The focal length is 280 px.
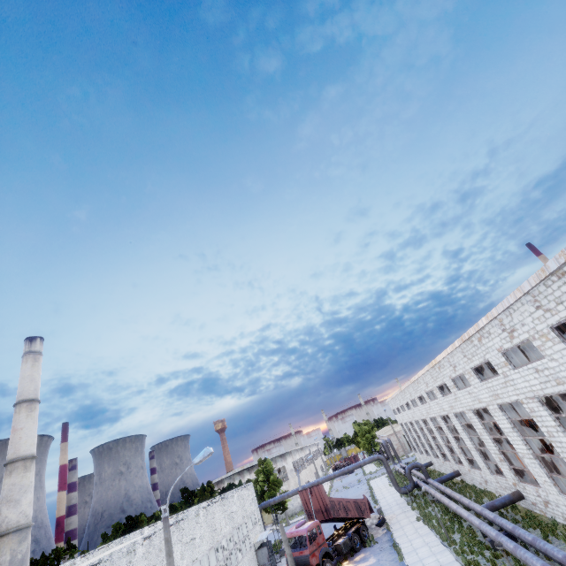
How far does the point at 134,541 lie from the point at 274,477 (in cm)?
3016

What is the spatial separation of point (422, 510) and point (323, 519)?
1021cm

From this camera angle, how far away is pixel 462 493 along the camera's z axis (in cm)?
2706

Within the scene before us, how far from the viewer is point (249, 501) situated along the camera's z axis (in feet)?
108

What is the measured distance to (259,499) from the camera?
39719 mm

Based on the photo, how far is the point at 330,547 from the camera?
24141mm

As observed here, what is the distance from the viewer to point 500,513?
828 inches

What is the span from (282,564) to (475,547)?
2131 cm

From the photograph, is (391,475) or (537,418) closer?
(537,418)

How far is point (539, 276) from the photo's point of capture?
1134 centimetres

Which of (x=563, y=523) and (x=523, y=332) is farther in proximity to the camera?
(x=563, y=523)

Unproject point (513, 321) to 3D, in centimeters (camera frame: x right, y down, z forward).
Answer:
(1152, 192, 1416)

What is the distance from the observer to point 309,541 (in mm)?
22609

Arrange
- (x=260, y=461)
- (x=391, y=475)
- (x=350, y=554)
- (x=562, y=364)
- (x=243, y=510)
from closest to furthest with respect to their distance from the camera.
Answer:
(x=562, y=364) < (x=350, y=554) < (x=243, y=510) < (x=391, y=475) < (x=260, y=461)

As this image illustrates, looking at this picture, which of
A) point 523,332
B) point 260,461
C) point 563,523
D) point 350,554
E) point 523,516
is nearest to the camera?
point 523,332

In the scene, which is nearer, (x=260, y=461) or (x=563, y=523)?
(x=563, y=523)

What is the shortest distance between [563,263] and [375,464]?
78.4m

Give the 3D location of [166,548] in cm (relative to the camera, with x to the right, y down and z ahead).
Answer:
(-449, 1026, 1093)

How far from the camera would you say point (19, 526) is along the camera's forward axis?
27.1 m

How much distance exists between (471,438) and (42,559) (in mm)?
51715

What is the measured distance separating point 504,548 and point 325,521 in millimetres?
16394

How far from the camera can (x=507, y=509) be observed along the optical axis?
21.0 m

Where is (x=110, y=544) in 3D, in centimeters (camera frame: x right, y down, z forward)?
(-2095, 3183, 3447)
